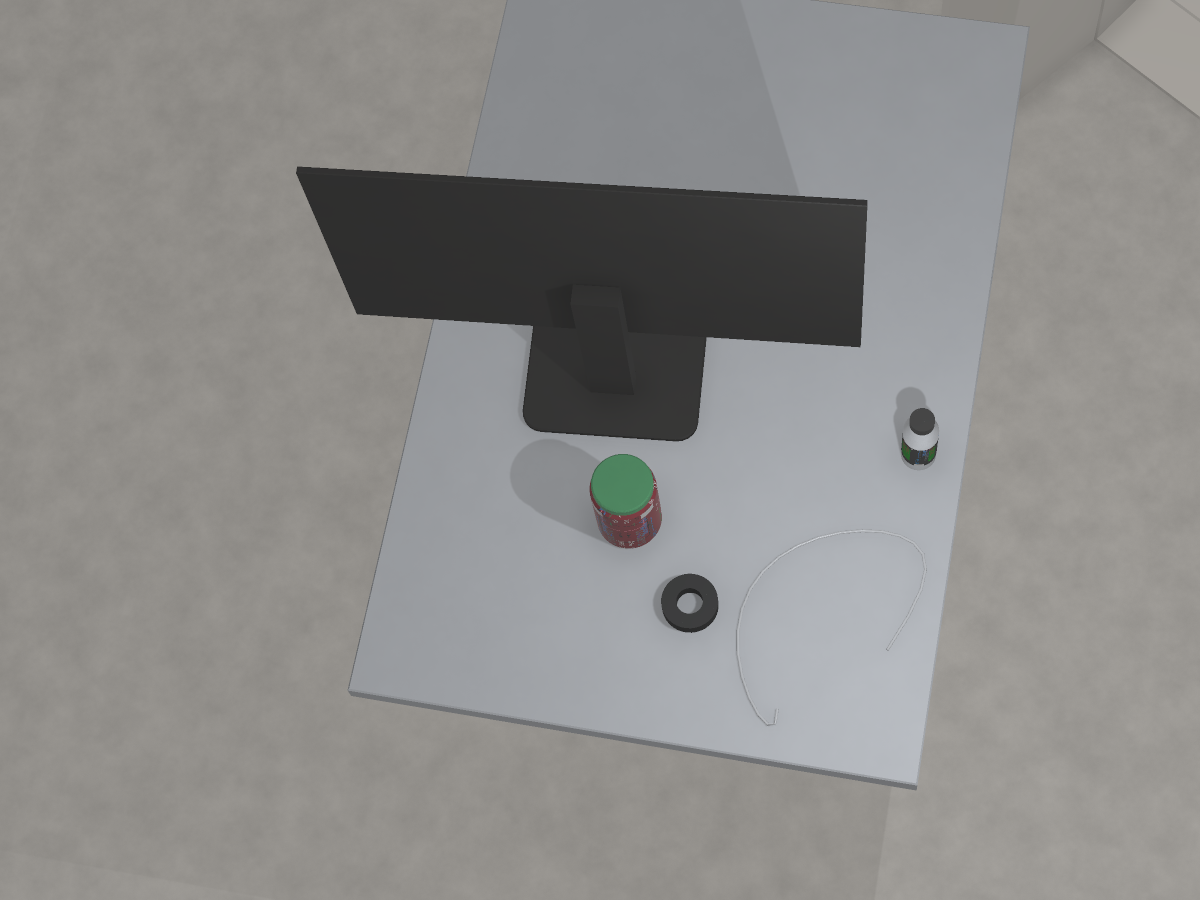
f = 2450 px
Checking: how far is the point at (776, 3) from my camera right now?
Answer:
That's 10.6 ft.
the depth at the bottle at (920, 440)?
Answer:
About 9.6 ft from the camera.
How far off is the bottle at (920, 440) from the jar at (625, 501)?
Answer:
I get 1.2 ft.
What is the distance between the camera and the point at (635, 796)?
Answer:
It's 12.2 ft away.
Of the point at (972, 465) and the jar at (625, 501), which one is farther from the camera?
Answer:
That would be the point at (972, 465).
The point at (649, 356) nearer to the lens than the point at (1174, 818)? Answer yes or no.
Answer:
Yes.
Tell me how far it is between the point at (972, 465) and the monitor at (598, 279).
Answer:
Straight line: 4.1 ft.
